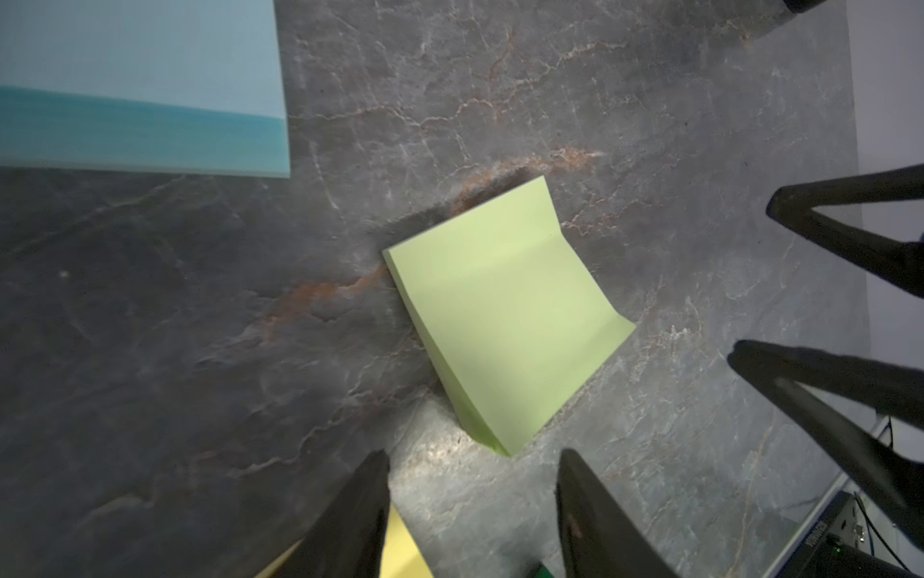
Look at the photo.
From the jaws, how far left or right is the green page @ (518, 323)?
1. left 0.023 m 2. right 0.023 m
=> 2
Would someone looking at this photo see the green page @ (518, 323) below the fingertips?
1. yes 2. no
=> 2
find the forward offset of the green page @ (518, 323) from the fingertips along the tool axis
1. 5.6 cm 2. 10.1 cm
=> 1
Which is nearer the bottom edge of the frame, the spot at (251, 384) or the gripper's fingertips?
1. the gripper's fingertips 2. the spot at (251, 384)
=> 1
